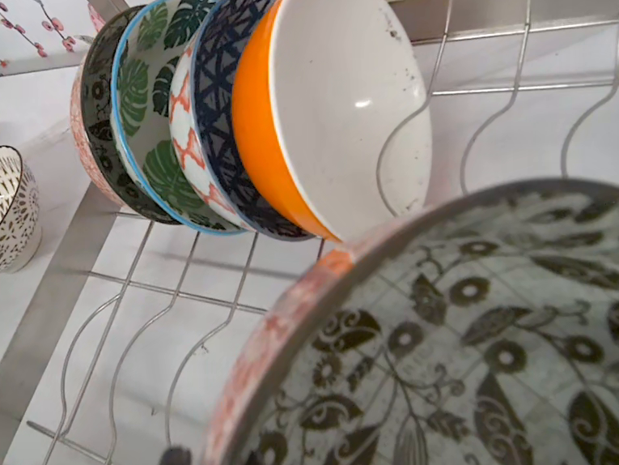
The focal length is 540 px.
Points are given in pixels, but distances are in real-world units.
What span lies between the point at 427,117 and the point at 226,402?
0.753 ft

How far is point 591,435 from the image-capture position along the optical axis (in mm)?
140

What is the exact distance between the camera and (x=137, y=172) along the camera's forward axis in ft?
0.783

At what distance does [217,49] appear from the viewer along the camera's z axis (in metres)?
0.229

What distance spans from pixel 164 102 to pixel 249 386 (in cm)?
20.5

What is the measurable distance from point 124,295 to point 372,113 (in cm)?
20.2

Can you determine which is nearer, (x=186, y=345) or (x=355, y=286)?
(x=355, y=286)

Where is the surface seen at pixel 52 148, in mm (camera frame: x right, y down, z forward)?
(-247, -75, 481)

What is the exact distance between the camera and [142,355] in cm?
33.0

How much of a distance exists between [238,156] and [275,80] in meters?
0.043

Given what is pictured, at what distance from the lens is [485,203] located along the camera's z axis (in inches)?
3.99

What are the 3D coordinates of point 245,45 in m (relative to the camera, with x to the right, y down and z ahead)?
(-0.030, -0.080, 0.240)

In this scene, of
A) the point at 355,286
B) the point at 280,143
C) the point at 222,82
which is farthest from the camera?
the point at 222,82

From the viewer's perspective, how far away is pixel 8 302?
0.399m

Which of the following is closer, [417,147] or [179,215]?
[179,215]

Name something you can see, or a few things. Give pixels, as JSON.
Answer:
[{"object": "held bowl", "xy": [537, 423]}]

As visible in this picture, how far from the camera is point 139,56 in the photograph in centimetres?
25.5

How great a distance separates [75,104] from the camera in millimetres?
255
